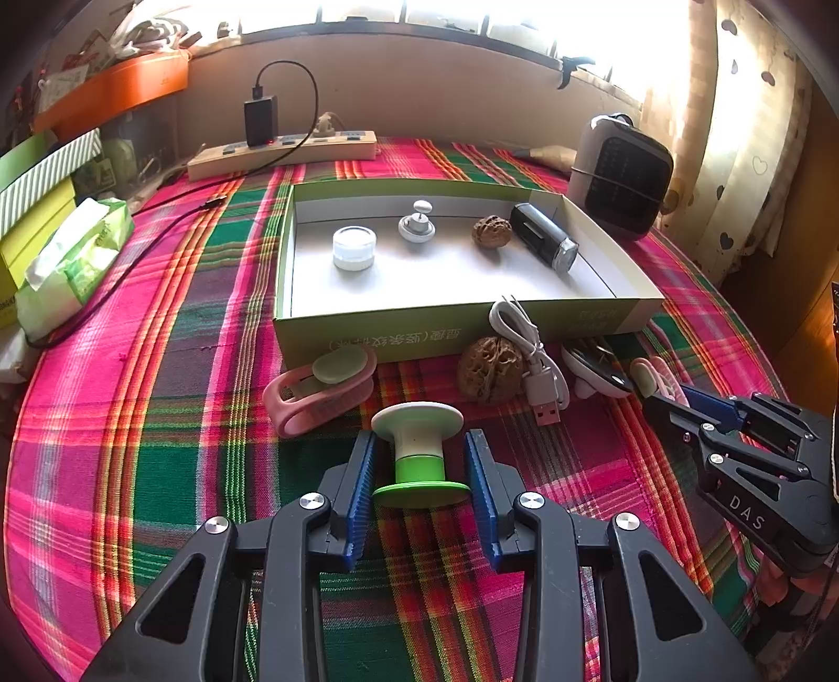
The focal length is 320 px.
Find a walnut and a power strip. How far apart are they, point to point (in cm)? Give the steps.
Walnut: at (491, 368), depth ≈ 12.6 cm
Power strip: at (347, 145), depth ≈ 32.4 cm
Offset in the image plane ≈ 28.4 cm
Depth offset = 32.4 - 12.6 = 19.8 cm
Straight-line distance = sqrt(offset in the image plane^2 + depth offset^2) = sqrt(28.4^2 + 19.8^2) = 34.6 cm
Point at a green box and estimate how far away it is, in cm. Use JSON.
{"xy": [418, 320], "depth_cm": 13.3}
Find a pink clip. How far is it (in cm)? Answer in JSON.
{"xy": [298, 415], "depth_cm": 11.9}
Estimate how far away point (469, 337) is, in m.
0.152
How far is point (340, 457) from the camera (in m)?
0.123
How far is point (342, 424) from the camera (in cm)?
13.2
